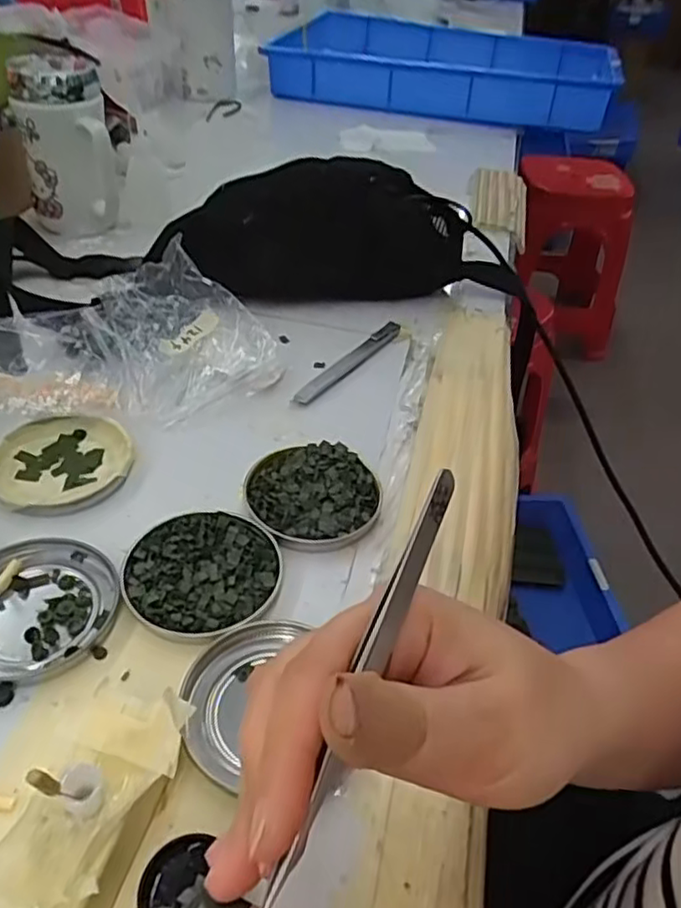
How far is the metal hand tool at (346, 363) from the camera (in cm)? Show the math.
Edge pixels: (294, 404), (399, 325)
Real size across the view ~ 9.9 cm
Size in the image = sqrt((399 - 294)**2 + (404 - 325)**2) = 131 px
Focal length ~ 660 px
Distance = focal length * real size / size in the image = 660 * 9.9 / 131 = 49.9 cm
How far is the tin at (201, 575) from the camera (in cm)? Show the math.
Edge pixels: (121, 576), (281, 575)
Real size across the view ~ 8.2 cm
Size in the image = sqrt((281 - 121)**2 + (576 - 575)**2) = 160 px
Distance = focal length * real size / size in the image = 660 * 8.2 / 160 = 33.8 cm
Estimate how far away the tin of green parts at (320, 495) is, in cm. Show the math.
Edge pixels: (243, 495), (381, 495)
Real size across the view ~ 8.0 cm
Size in the image = 381 - 243 = 138 px
Distance = focal length * real size / size in the image = 660 * 8.0 / 138 = 38.3 cm
